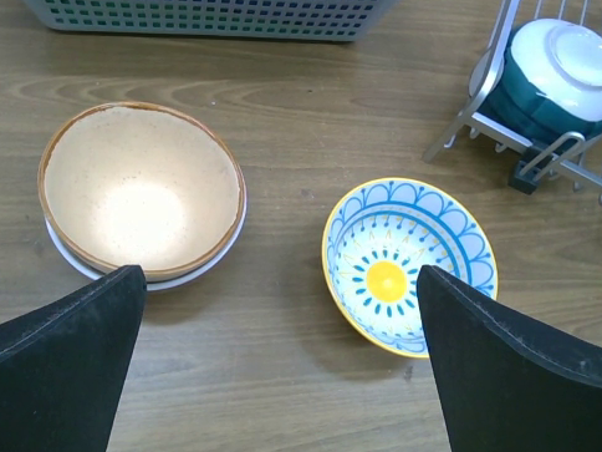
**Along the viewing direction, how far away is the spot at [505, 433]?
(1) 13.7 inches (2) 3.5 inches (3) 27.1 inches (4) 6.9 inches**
2

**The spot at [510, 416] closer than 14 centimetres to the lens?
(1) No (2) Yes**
2

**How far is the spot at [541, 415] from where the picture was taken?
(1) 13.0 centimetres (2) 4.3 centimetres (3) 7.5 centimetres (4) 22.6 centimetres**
3

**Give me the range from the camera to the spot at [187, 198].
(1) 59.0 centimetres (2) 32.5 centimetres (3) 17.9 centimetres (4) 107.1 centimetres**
2

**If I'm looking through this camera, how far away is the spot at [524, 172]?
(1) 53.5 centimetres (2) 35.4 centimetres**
2

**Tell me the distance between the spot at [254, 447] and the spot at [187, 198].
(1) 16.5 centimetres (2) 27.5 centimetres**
1

